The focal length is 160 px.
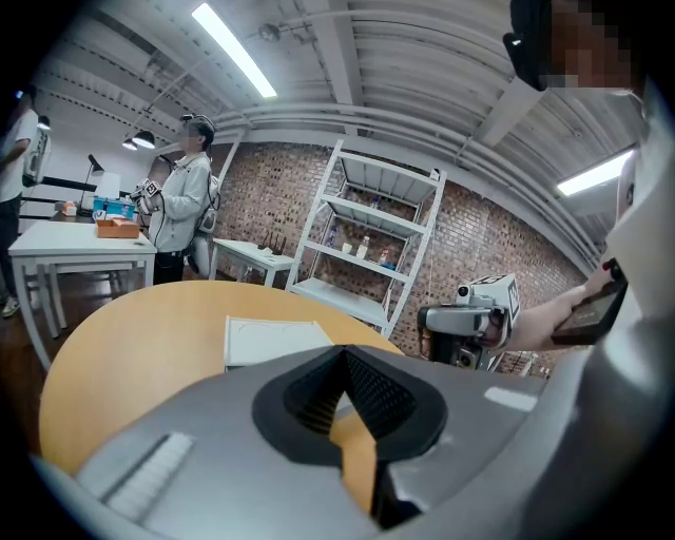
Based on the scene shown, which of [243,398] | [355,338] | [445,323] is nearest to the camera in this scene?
[243,398]

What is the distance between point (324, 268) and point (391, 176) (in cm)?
133.8

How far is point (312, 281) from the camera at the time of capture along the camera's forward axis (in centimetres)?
187.7

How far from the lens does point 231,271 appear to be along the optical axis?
2.388 meters

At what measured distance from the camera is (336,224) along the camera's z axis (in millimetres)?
2009

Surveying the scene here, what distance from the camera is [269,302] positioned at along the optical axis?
2.169 ft

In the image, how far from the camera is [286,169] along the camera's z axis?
221.5 cm

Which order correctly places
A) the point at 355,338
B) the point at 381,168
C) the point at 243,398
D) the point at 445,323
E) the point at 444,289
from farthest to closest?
the point at 444,289, the point at 381,168, the point at 355,338, the point at 445,323, the point at 243,398

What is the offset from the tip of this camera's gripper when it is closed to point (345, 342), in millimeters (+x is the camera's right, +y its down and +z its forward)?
(8, 230, 467)

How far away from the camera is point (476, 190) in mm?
1713

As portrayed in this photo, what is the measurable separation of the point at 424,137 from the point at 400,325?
2.489m

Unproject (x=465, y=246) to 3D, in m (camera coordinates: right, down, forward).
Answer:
(1.632, -0.292, 1.769)

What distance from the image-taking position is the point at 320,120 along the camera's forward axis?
186.0cm

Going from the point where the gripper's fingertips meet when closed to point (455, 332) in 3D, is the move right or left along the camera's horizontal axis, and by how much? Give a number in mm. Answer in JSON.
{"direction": "right", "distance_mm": 121}

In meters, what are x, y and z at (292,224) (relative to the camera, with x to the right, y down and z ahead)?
(-0.702, -0.645, 2.205)

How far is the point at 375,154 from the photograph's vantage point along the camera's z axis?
6.506 feet

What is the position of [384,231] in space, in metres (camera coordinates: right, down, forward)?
(0.525, -0.450, 1.866)

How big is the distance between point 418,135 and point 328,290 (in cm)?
226.8

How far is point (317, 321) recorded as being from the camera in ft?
2.198

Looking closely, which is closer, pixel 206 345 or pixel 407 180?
pixel 206 345

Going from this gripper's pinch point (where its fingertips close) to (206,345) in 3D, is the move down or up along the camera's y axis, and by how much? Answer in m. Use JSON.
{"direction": "down", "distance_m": 0.138}

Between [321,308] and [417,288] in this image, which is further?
[417,288]

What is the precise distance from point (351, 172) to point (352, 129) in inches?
40.56

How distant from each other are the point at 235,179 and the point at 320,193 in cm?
227.1

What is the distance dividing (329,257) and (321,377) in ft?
6.535

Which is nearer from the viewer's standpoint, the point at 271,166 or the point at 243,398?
the point at 243,398

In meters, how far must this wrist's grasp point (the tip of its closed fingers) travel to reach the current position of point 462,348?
0.177
